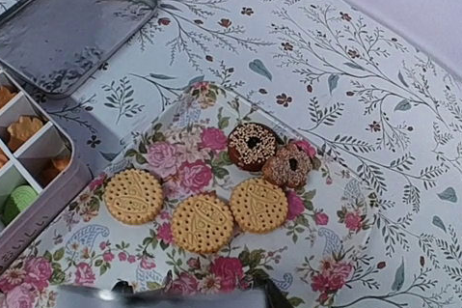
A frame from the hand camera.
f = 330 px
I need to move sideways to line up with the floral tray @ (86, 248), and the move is 8 cm to the left.
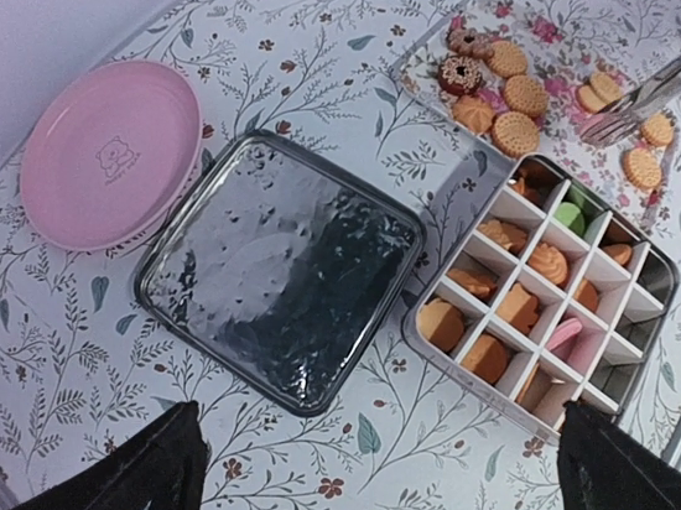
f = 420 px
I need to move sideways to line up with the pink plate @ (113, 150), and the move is 25 cm to the left.
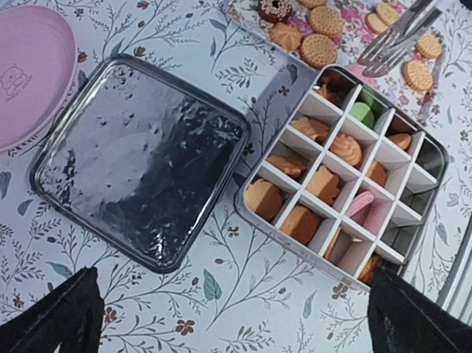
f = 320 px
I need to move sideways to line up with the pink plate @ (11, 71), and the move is 28 cm to the left.
